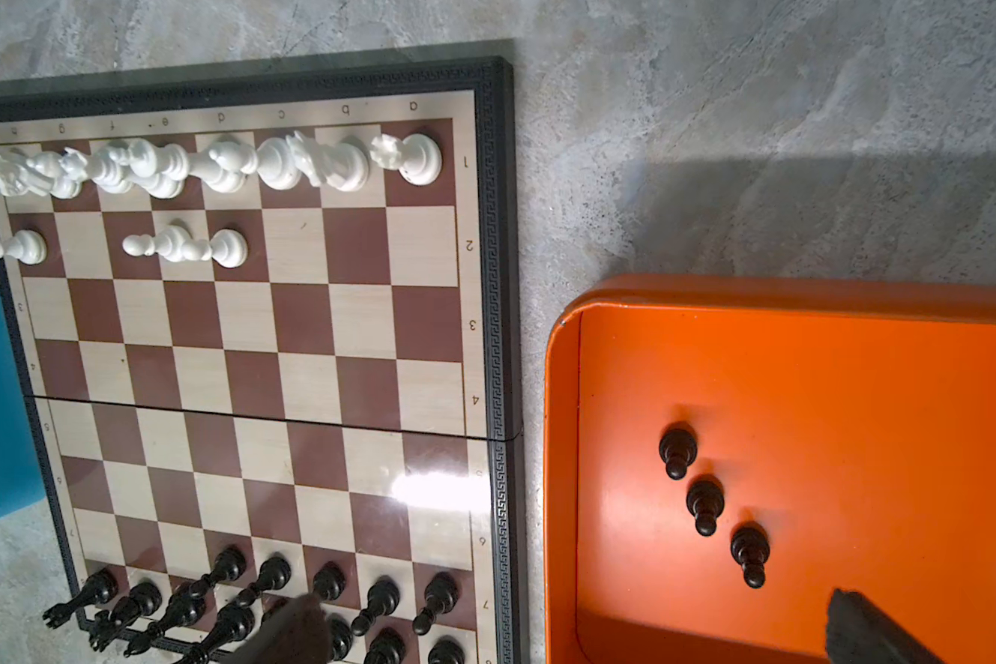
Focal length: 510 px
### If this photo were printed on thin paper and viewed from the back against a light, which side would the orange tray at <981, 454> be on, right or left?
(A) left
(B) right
A

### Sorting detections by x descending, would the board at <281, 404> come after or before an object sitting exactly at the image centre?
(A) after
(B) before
A

